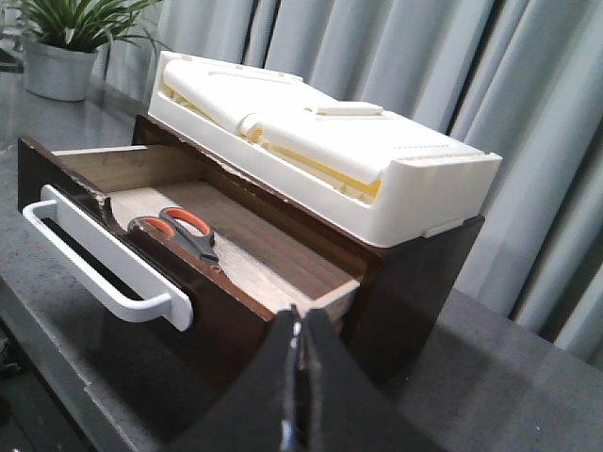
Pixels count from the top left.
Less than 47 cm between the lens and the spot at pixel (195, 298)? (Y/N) Y
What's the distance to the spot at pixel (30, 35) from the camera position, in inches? 45.5 in
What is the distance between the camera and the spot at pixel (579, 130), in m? 0.698 m
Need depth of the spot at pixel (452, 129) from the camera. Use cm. 79.6 cm
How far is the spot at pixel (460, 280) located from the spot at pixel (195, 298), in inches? 25.3 in
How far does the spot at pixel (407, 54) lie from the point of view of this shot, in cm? 82.7 cm
